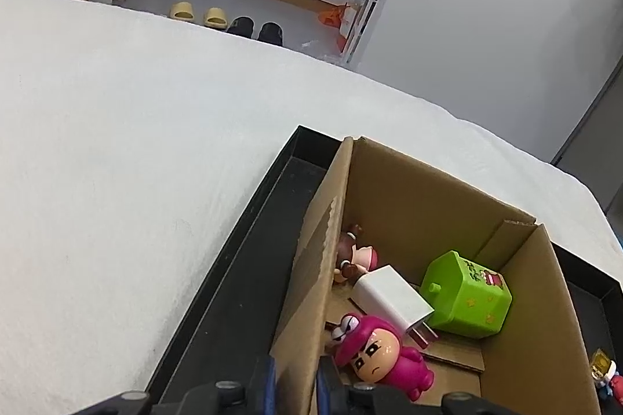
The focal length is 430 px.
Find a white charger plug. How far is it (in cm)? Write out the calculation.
Location: (394, 304)
Edge pixels: (362, 276), (431, 341)
Span in the image = sqrt((431 - 362)^2 + (341 - 276)^2) = 95 px
Real span ≈ 6.6 cm
Distance = focal length * real span / span in the image = 430 * 6.6 / 95 = 29.9 cm
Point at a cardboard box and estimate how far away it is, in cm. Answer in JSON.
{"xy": [548, 335], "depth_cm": 23.3}
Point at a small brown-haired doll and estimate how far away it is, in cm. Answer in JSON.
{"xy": [357, 254], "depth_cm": 30.2}
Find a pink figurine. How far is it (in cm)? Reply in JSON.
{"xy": [380, 356], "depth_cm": 24.2}
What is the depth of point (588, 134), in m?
1.416
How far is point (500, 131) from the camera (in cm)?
160.8
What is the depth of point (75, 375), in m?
0.211
